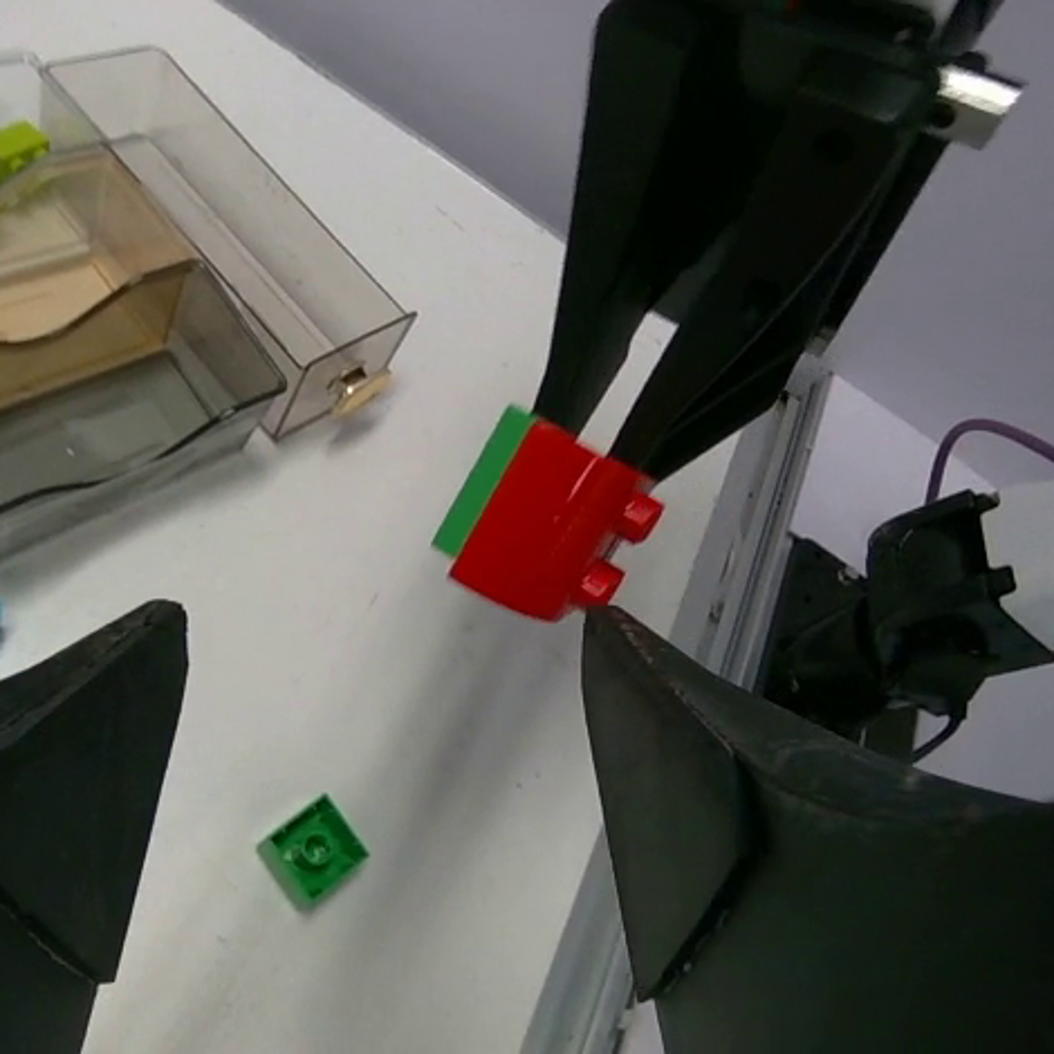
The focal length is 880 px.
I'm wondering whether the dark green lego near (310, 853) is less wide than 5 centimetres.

Yes

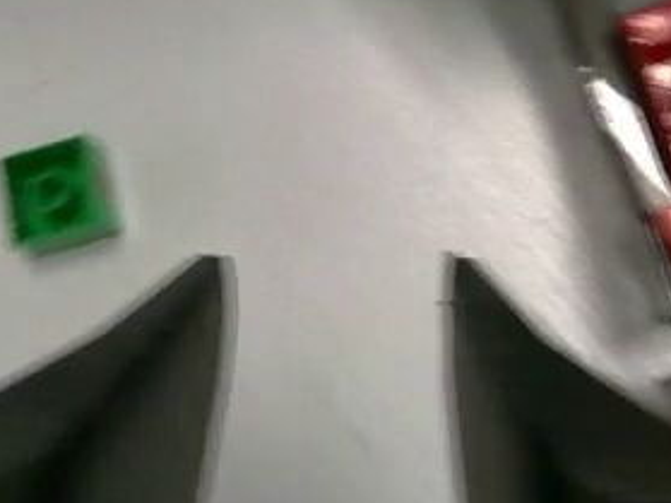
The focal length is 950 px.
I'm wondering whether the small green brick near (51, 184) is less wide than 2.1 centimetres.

No

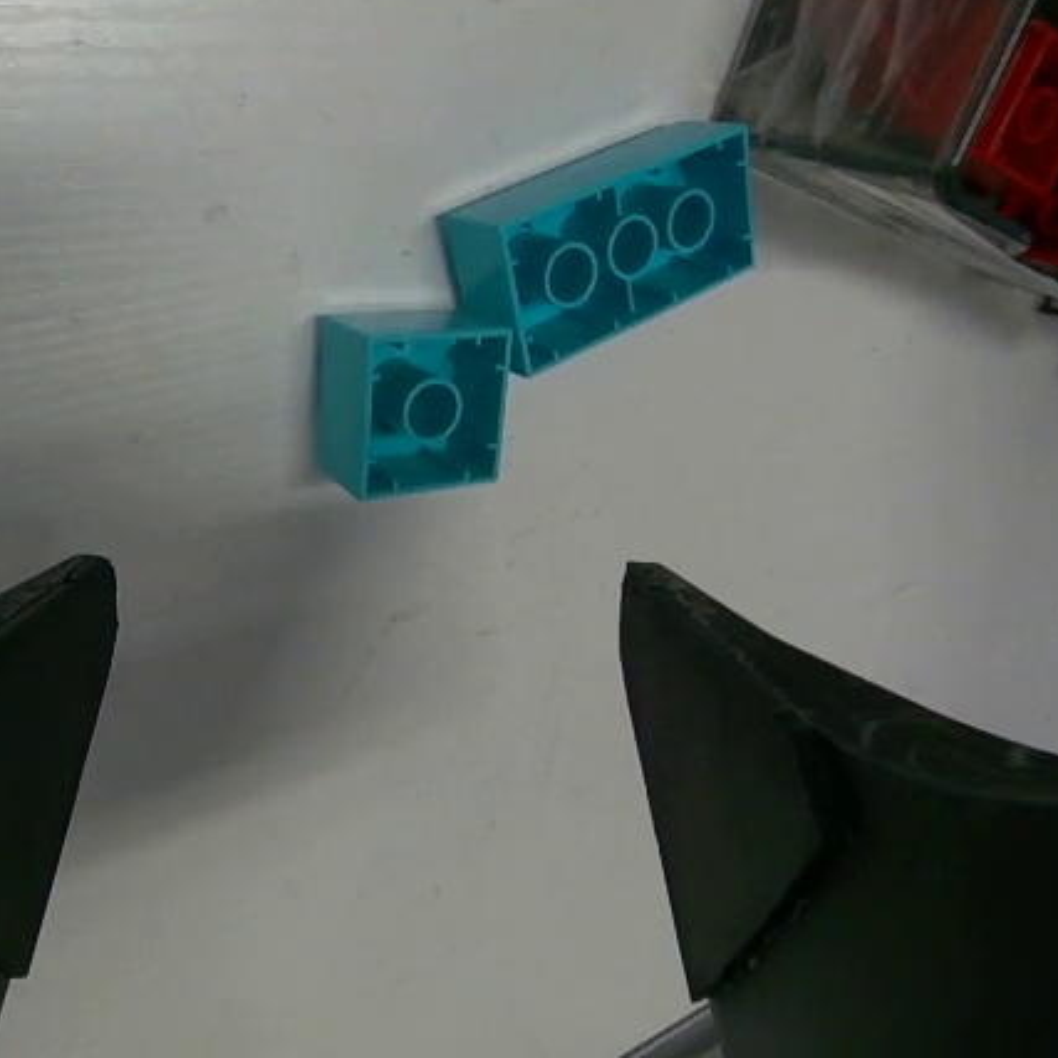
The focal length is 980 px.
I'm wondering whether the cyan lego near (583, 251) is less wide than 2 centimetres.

No

